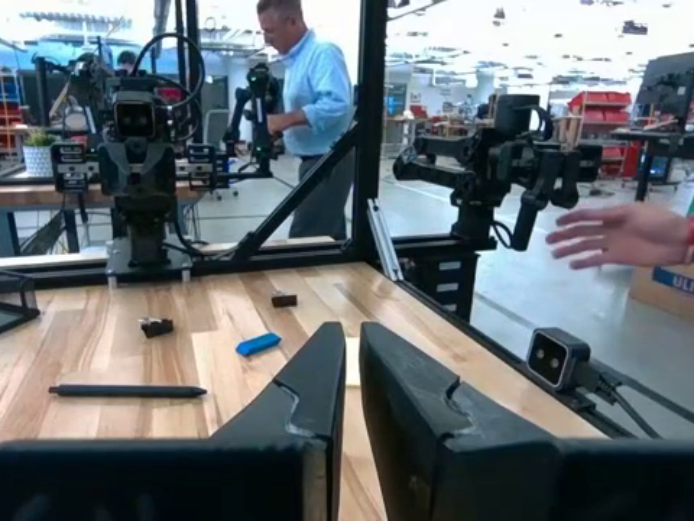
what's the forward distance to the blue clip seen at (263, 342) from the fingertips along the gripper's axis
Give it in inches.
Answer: about 14.4 inches
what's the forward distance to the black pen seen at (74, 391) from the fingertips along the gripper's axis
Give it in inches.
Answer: about 10.5 inches
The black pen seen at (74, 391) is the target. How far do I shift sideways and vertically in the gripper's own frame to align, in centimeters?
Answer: 23.5 centimeters left and 20.1 centimeters down
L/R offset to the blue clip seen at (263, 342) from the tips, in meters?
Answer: 0.071 meters left
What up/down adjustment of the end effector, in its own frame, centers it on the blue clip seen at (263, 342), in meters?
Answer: 0.205 meters down
